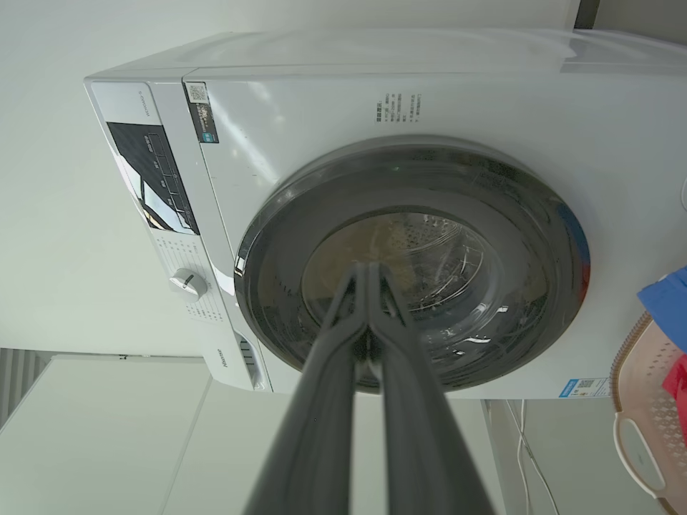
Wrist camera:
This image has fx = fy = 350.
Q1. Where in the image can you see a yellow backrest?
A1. I don't see any yellow backrest in this image.

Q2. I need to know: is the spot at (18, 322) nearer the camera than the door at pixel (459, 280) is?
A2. no

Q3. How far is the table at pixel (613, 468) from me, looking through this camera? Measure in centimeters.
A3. No table in view, so I can't say.

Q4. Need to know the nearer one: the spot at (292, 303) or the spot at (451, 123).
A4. the spot at (451, 123)

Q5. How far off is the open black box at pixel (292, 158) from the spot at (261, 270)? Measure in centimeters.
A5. I can't find the open black box in this picture.

